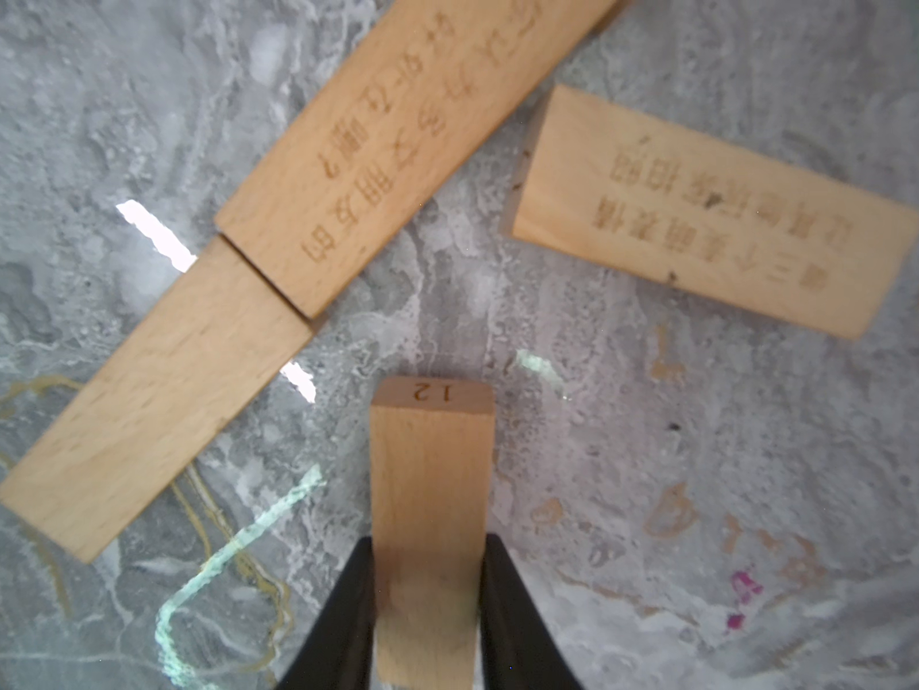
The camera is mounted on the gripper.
How far ahead of the fingertips, along the gripper's axis, is the wooden block @ (636, 195)?

Close to 0.4 in.

How far should the hand move laterally to line up with the wooden block @ (636, 195)?

Maybe 1.5 in to the right.

Estimate the left/right move needed to align the gripper with the wood block @ (218, 336).

1.6 in to the left, roughly.

